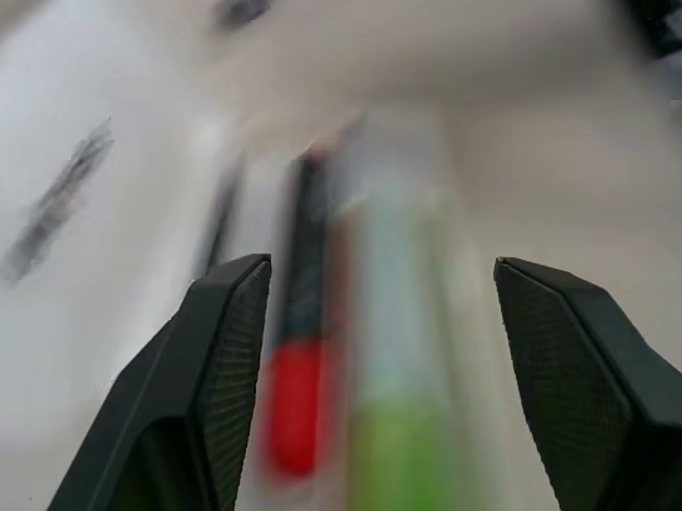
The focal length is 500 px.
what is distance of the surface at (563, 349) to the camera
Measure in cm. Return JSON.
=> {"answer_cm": 7.2}
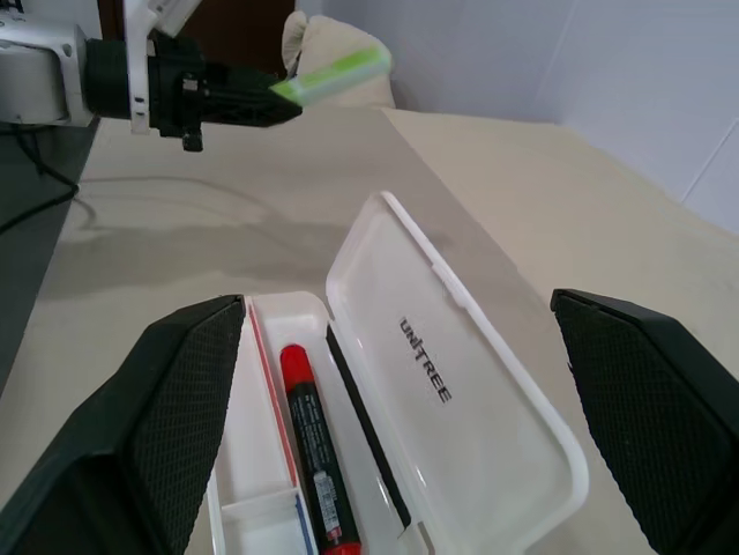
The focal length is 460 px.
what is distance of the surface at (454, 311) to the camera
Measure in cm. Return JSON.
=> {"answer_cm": 21.5}
